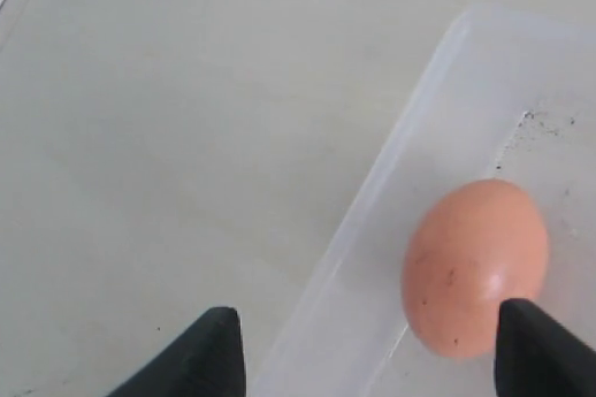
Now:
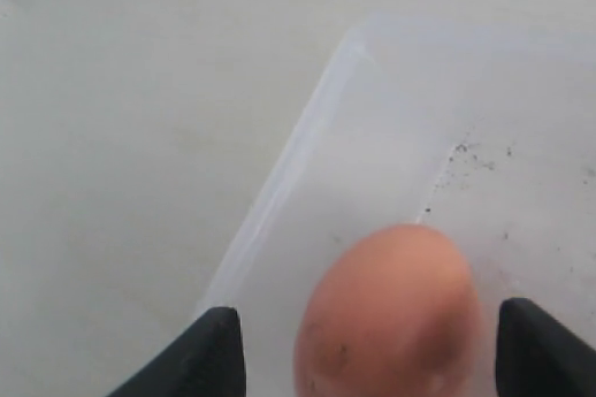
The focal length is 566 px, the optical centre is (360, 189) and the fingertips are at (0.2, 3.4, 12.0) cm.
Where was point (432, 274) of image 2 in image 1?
[519, 219]
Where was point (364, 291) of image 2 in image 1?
[464, 231]
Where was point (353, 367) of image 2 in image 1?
[458, 288]
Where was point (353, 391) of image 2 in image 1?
[458, 305]
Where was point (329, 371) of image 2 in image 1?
[438, 289]
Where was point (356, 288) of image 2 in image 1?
[457, 228]
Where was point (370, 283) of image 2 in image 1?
[469, 225]
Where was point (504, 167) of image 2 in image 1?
[567, 134]
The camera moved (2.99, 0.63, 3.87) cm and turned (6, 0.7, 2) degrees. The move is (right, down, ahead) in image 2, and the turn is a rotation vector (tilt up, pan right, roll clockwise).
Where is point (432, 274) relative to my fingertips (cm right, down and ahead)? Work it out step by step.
Same point in image 1: (519, 219)
Lens distortion: small
With the camera's turn undone = (519, 219) rotated by (-6, -0.7, -2) degrees = (515, 273)
Shift in x = 515 − 432 = 83 px
Pixels from centre = 515 − 360 = 155 px
Depth = (focal length × move right − pixels from centre × move ahead) ÷ shift = (566 × 2.99 − 155 × 3.87) ÷ 83 = (1692.34 − 599.85) ÷ 83 = 1092.49 ÷ 83 = 13.2 cm
Right of the camera = (x − centre x) × depth ÷ focal length = (432 − 360) × 13.2 ÷ 566 = 1.7 cm
Down from the camera = (y − centre y) × depth ÷ focal length = (274 − 189) × 13.2 ÷ 566 = 2.0 cm
Offset = (right, down, depth) − fingertips = (1.7, 2.0, 13.2) − (0.2, 3.4, 12.0) = (1.5, -1.4, 1.2) cm
Is that point where the fingertips would close? maybe
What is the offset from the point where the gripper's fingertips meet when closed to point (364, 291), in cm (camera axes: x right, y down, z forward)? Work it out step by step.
Same point in image 1: (464, 231)
Lens distortion: small
With the camera's turn undone = (464, 231) rotated by (-6, -0.7, -2) degrees = (461, 288)
Shift in x = 461 − 364 = 97 px
Pixels from centre = 461 − 360 = 101 px
Depth = (focal length × move right − pixels from centre × move ahead) ÷ shift = (566 × 2.99 − 101 × 3.87) ÷ 97 = (1692.34 − 390.87) ÷ 97 = 1301.47 ÷ 97 = 13.4 cm
Right of the camera = (x − centre x) × depth ÷ focal length = (364 − 360) × 13.4 ÷ 566 = 0.1 cm
Down from the camera = (y − centre y) × depth ÷ focal length = (291 − 189) × 13.4 ÷ 566 = 2.4 cm
Offset = (right, down, depth) − fingertips = (0.1, 2.4, 13.4) − (0.2, 3.4, 12.0) = (-0.1, -1.0, 1.4) cm
Is that point where the fingertips would close? no
